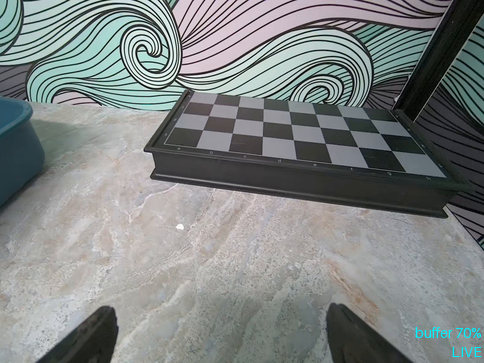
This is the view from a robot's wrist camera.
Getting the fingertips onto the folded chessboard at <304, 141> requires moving 11.0 cm right, 1.8 cm up and 21.5 cm forward.
